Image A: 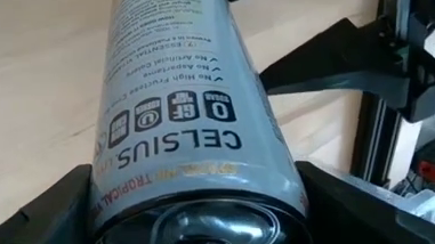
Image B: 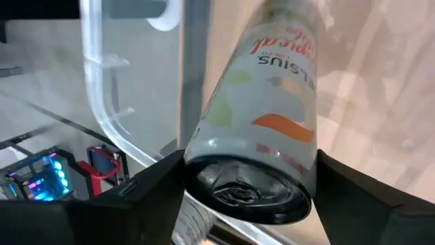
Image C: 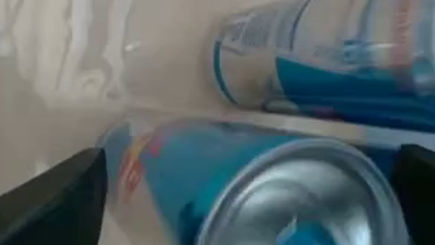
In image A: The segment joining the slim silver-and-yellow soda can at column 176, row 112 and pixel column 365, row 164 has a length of 498 millimetres.
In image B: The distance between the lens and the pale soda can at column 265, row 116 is 86 millimetres.
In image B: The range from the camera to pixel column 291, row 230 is 306 millimetres.
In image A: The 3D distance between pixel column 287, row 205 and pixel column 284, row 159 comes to 13 millimetres.
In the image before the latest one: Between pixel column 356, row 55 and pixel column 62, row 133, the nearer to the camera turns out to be pixel column 356, row 55.
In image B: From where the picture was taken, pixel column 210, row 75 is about 264 millimetres away.
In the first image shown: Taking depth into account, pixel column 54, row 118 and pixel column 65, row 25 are 59 millimetres apart.
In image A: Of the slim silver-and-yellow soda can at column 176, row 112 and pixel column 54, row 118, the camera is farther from pixel column 54, row 118.
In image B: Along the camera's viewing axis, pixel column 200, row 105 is 285 millimetres out.
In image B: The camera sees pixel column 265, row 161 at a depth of 76 millimetres.
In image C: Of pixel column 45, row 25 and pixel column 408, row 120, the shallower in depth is pixel column 408, row 120.
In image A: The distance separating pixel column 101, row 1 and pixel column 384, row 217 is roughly 195 millimetres.
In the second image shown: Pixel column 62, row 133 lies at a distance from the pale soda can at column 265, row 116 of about 2770 millimetres.
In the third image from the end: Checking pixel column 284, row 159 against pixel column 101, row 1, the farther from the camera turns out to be pixel column 101, row 1.
